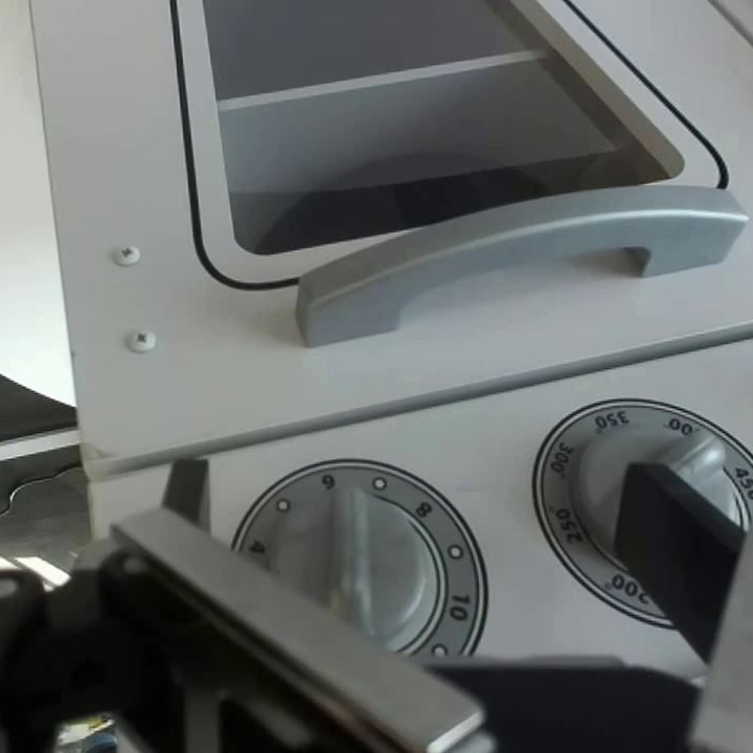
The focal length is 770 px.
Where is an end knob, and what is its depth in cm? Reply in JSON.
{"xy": [360, 561], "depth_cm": 16.2}
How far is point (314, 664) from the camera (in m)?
0.08
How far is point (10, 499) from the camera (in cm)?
244.9
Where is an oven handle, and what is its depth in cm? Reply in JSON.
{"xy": [520, 235], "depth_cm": 19.4}
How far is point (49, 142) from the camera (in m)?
0.26
